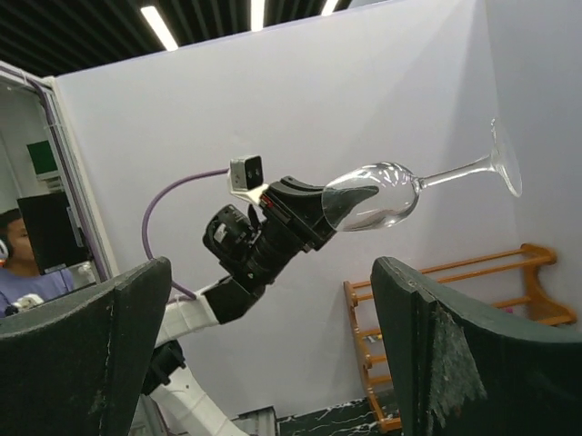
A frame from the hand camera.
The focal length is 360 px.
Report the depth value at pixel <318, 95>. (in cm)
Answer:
85.6
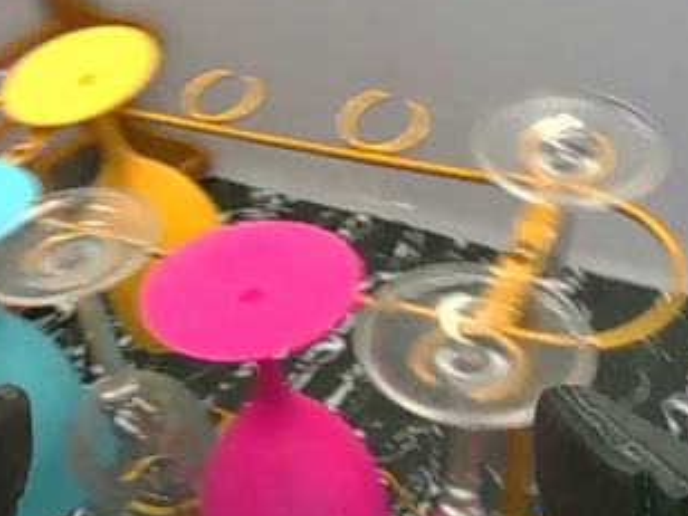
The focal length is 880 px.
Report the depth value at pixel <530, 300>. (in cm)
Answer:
28.6
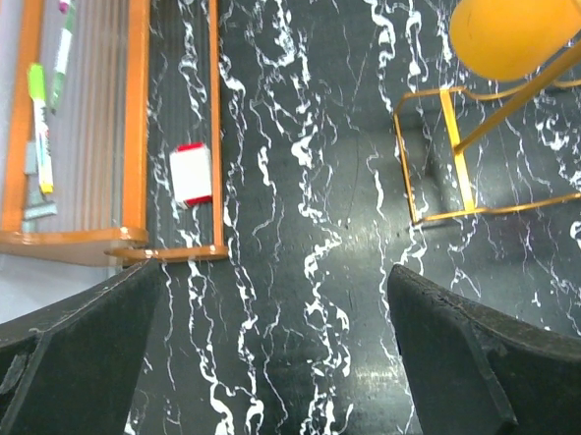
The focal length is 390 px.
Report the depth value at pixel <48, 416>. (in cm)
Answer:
7.6
